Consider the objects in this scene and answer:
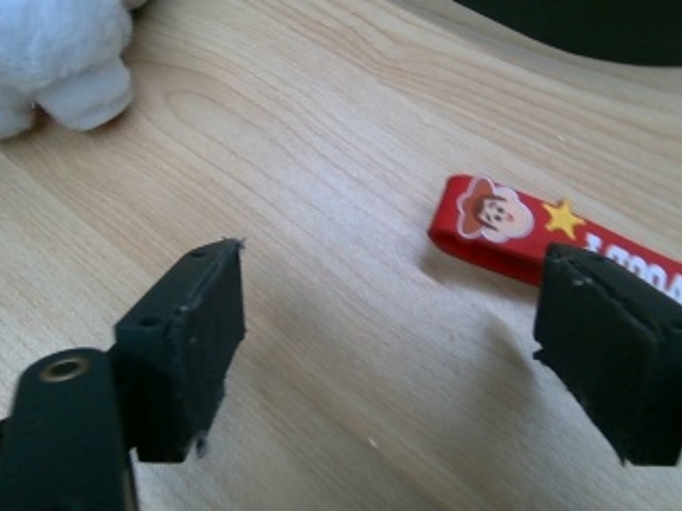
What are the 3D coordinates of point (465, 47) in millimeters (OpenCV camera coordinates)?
(42, -69, 153)

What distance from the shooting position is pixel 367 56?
0.499 ft

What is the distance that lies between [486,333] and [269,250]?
5.9 centimetres

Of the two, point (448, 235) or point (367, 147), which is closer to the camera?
point (448, 235)

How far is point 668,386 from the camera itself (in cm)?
6.3

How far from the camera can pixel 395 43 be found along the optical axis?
0.154 m

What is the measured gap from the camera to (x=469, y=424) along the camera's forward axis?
102 mm

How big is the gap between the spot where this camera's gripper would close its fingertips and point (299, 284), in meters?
0.023

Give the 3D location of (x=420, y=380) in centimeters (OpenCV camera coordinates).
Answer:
(1.9, 2.9, 10.7)

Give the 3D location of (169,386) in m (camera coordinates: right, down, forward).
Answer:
(-0.024, 0.019, 0.066)

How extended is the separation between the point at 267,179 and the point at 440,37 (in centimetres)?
7.9

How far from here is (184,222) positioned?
0.127 metres

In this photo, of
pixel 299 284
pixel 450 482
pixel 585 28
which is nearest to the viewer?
pixel 450 482

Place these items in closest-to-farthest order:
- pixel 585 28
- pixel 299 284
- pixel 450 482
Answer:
pixel 450 482 < pixel 299 284 < pixel 585 28

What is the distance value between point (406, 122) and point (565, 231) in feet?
0.189

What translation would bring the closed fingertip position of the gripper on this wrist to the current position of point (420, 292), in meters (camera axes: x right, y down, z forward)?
(0.008, 0.003, 0.004)

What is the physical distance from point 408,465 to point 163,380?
0.059 metres

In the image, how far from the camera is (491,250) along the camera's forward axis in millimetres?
112

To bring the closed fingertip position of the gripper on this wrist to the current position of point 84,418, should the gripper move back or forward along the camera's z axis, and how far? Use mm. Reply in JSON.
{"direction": "back", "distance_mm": 56}

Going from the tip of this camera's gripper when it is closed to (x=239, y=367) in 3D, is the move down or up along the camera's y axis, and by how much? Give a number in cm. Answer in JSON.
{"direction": "down", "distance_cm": 2.0}

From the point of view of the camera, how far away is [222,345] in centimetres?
8.2

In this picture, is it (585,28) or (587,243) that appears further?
(585,28)

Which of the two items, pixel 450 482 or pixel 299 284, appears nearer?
pixel 450 482

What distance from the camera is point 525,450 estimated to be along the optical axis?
0.100 m

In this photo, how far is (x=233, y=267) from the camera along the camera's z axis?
8.9 centimetres

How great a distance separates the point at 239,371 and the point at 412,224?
0.058 metres

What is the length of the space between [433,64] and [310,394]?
0.362 feet
